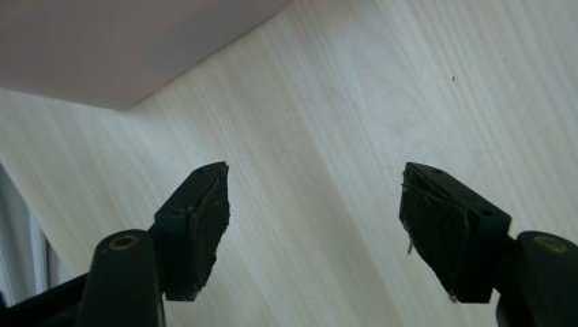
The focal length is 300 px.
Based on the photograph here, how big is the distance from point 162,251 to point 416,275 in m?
0.200

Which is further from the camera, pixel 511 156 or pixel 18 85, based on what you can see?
pixel 511 156

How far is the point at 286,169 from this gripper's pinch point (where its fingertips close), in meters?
0.092

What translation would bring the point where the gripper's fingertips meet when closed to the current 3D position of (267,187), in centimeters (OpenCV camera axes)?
(-2.3, 1.0, 9.2)

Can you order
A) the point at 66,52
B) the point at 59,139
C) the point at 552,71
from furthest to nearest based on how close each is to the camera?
the point at 552,71 → the point at 59,139 → the point at 66,52

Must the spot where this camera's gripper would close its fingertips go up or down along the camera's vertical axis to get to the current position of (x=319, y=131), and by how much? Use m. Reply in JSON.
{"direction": "up", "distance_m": 0.028}

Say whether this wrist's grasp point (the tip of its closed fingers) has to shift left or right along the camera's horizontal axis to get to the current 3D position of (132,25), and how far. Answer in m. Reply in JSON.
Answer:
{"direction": "left", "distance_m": 0.070}

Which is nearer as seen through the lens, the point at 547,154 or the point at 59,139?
the point at 59,139

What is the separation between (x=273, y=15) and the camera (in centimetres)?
19.8

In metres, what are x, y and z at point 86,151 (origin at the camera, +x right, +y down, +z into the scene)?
(-0.133, -0.007, 0.194)

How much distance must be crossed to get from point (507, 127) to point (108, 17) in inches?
9.80

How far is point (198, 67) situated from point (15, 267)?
0.190m

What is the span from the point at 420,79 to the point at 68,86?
0.675 ft

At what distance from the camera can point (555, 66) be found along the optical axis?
21.3 centimetres

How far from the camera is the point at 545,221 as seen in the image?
0.219m

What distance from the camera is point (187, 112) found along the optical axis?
0.198 metres

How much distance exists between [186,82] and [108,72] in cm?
6.2

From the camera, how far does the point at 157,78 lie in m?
0.175

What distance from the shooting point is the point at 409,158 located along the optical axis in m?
0.209

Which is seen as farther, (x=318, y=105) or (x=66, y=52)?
(x=318, y=105)

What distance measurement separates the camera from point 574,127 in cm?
21.6

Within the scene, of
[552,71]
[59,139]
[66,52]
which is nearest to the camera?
[66,52]

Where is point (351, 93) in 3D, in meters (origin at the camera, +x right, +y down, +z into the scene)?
(0.043, -0.048, 0.204)

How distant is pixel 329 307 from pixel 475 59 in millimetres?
205

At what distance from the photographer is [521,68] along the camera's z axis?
21.1 centimetres

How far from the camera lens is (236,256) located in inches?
8.08

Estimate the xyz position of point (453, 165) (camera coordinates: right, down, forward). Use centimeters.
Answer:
(11.8, 0.2, 21.2)
